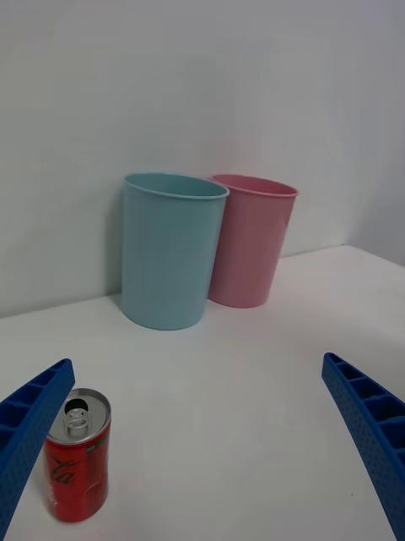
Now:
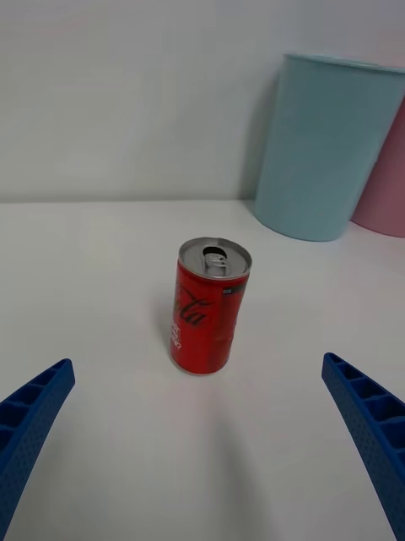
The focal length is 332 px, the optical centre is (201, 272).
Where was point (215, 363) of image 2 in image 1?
[94, 505]
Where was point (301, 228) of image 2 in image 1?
[165, 320]
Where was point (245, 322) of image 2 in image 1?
[121, 442]
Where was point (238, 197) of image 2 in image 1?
[105, 293]
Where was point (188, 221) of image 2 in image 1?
[57, 333]
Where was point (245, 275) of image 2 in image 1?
[106, 425]
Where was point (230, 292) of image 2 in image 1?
[94, 447]
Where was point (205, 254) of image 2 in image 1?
[67, 411]
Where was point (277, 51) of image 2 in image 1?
[118, 172]
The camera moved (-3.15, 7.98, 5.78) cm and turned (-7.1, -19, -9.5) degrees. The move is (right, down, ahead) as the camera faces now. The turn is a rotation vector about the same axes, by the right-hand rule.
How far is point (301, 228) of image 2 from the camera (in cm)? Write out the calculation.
In image 1: (165, 320)
Lens distortion: small
Without the rotation = (165, 320) rotated by (7.1, 19, 9.5) degrees = (272, 281)
Shift in y = 281 - 228 = 53 px
Pixels from centre = 281 - 272 = 9 px
Depth = (focal length * move down - pixels from centre * move ahead) / shift = (332 * 7.98 - 9 * 5.78) / 53 = (2649.36 - 52.02) / 53 = 2597.34 / 53 = 49.0 cm
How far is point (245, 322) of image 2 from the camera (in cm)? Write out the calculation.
In image 1: (121, 442)
Lens distortion: small
Without the rotation = (121, 442) rotated by (7.1, 19, 9.5) degrees = (212, 383)
Shift in y = 383 - 322 = 61 px
Pixels from centre = 383 - 272 = 111 px
Depth = (focal length * move down - pixels from centre * move ahead) / shift = (332 * 7.98 - 111 * 5.78) / 61 = (2649.36 - 641.58) / 61 = 2007.78 / 61 = 32.9 cm
